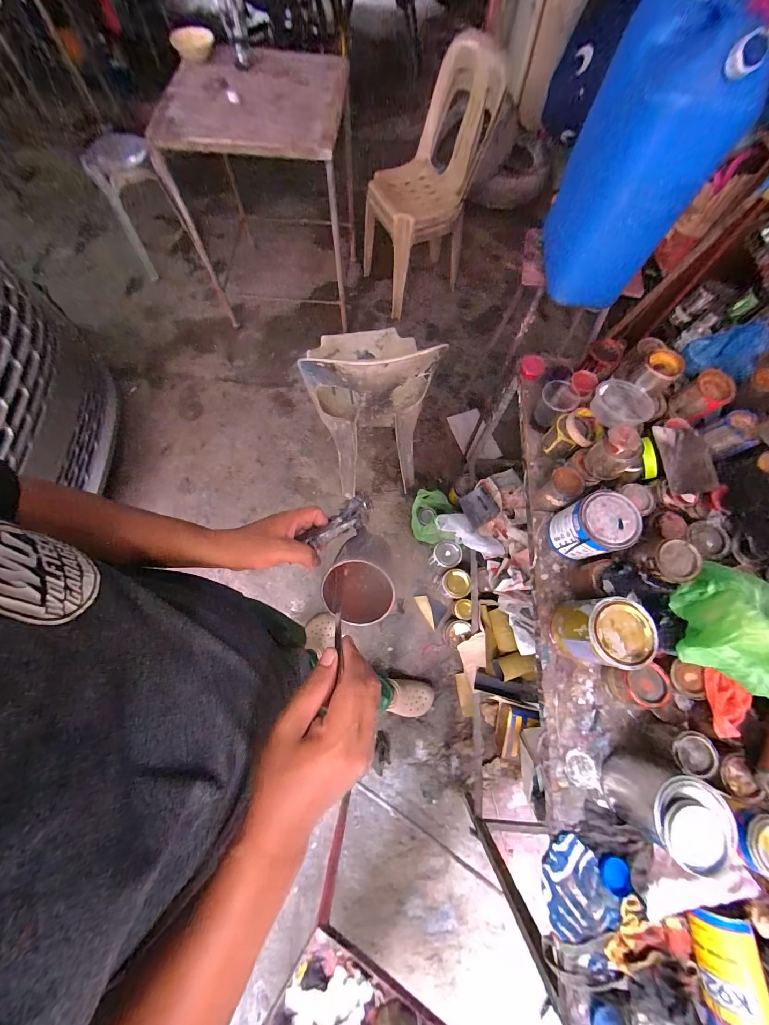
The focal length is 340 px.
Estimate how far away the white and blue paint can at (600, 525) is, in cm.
64.4
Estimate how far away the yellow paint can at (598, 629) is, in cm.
58.9
